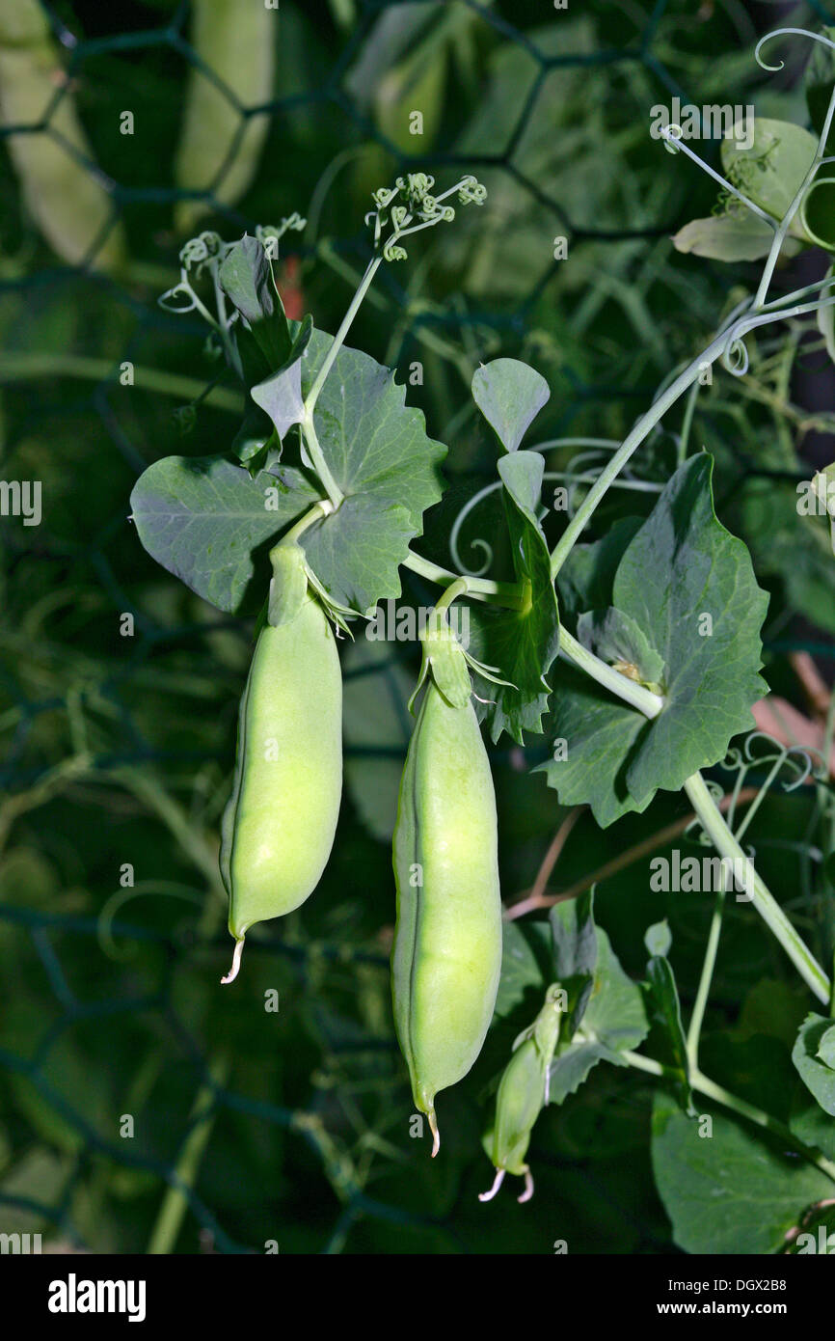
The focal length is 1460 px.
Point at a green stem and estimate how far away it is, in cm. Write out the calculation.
Pixel: (632, 447)
Edge pixels: (552, 576), (725, 329)
Apparent span = sqrt((725 - 552)^2 + (576 - 329)^2) = 302 px
Physical span: about 4.5 cm
Distance = focal length * physical span / apparent span = 1460 * 4.5 / 302 = 21.8 cm
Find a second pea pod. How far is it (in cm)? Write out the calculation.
Pixel: (444, 881)
Edge pixels: (436, 1151), (444, 615)
Apparent span = sqrt((444 - 436)^2 + (1151 - 615)^2) = 536 px
Physical span: about 8.1 cm
Distance = focal length * physical span / apparent span = 1460 * 8.1 / 536 = 22.1 cm
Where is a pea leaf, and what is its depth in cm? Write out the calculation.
Pixel: (687, 649)
Edge pixels: (607, 824), (710, 459)
Apparent span = sqrt((710 - 607)^2 + (824 - 459)^2) = 379 px
Physical span: about 6.2 cm
Distance = focal length * physical span / apparent span = 1460 * 6.2 / 379 = 23.9 cm
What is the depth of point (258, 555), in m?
0.244
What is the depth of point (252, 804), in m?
0.218
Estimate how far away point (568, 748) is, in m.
0.252
